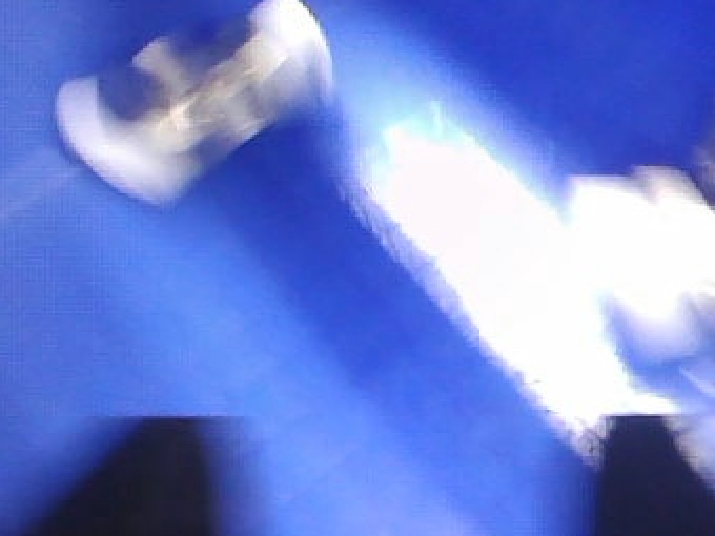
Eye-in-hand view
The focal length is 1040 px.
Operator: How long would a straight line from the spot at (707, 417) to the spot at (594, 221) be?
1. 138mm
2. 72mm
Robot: 2
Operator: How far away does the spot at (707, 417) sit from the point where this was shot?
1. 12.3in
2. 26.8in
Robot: 1
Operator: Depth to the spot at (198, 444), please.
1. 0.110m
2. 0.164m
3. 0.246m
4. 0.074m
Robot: 1
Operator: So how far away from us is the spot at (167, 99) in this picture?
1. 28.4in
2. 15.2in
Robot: 2
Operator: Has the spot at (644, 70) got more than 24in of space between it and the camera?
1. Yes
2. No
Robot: 2
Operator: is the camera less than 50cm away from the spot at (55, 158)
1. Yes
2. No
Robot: 1
